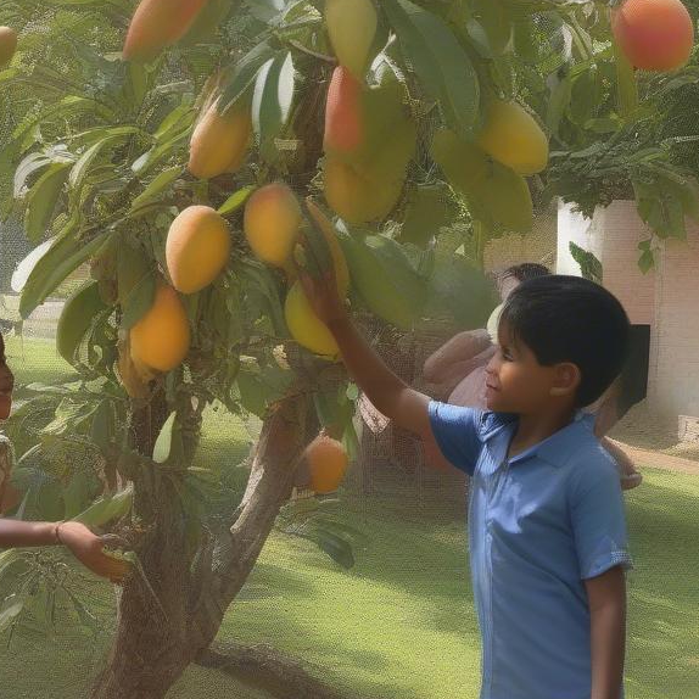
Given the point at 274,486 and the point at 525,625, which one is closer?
the point at 525,625

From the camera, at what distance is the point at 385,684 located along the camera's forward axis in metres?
3.33

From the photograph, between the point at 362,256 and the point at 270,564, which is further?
the point at 270,564

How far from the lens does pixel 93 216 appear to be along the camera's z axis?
181cm

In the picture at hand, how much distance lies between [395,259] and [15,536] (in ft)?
1.99

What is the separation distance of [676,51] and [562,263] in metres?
9.11

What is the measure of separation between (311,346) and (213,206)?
302mm

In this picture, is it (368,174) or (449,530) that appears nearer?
(368,174)

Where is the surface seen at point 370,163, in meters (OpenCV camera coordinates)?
(0.02, -0.21, 1.48)

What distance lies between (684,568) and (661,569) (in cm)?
11

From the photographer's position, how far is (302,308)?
163cm

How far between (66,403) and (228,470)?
5.54 ft

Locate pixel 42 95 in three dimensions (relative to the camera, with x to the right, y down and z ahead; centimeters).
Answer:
(-48, -39, 200)

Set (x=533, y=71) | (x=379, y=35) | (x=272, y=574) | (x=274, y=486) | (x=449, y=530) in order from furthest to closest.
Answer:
(x=449, y=530) → (x=272, y=574) → (x=274, y=486) → (x=533, y=71) → (x=379, y=35)

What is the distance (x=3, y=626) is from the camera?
213 centimetres

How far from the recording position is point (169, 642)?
2.29 meters

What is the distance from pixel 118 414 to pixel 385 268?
599 mm

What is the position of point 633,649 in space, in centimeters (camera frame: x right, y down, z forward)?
(84, 89, 390)

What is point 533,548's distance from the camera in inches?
70.1

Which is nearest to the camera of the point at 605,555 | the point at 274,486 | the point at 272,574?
the point at 605,555

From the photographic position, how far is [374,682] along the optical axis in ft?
11.0

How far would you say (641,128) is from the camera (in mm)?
7063

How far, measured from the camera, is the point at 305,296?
163 cm
